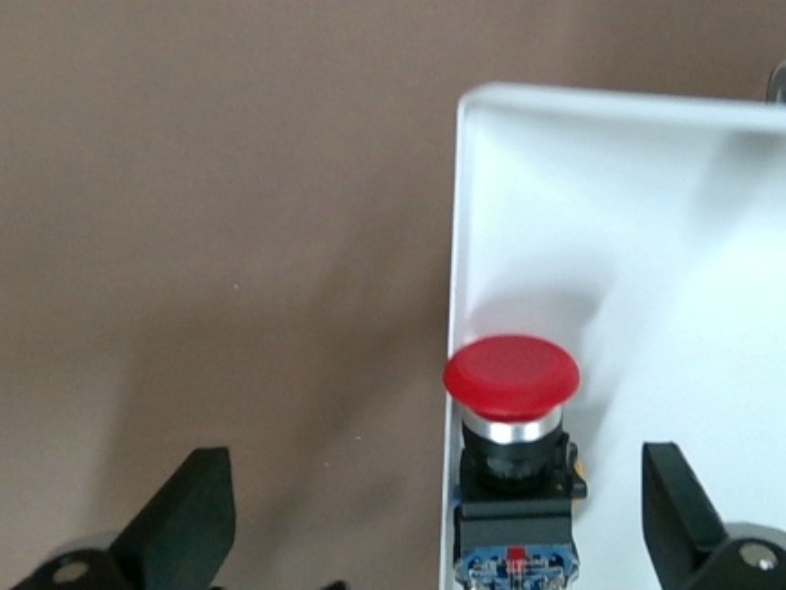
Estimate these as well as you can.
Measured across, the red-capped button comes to 3.9 cm.
